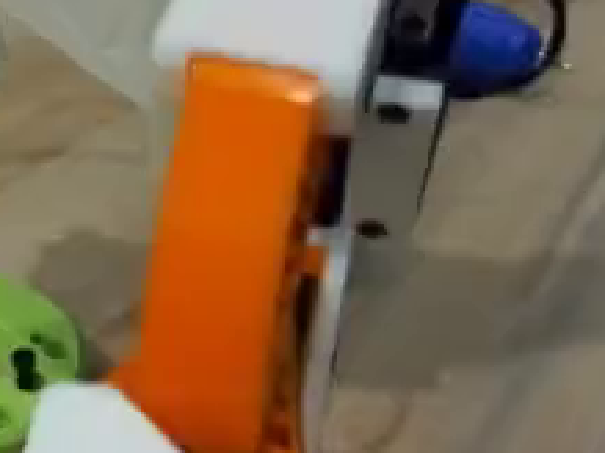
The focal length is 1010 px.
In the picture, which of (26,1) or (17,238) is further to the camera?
(17,238)

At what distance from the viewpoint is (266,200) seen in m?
0.125

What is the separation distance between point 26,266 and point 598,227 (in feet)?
0.993

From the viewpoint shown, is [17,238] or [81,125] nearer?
[17,238]

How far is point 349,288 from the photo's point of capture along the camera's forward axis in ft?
1.502

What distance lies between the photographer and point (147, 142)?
0.518 m

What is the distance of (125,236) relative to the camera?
0.454 meters

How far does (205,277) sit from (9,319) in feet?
0.866

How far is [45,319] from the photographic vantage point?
0.372 meters

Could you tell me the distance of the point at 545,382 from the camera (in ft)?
1.430

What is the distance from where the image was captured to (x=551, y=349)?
1.491 ft

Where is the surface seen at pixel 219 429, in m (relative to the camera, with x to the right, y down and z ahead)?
(-0.010, 0.025, 0.123)

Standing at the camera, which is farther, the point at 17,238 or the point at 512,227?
the point at 512,227

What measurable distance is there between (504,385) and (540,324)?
0.169 ft

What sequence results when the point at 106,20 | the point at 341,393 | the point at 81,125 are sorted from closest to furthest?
the point at 106,20 < the point at 341,393 < the point at 81,125

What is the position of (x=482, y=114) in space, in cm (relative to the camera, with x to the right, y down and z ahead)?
(10.9, -6.8, 62.5)

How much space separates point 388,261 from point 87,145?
162 mm

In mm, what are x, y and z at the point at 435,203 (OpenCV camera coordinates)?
(69, -12, 532)

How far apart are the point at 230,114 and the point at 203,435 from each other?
0.131 ft

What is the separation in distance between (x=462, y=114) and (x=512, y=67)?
0.048m

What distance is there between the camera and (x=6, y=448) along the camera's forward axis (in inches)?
12.75

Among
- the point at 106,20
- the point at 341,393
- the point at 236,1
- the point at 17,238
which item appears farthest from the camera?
the point at 17,238

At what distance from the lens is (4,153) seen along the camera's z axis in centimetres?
48.5
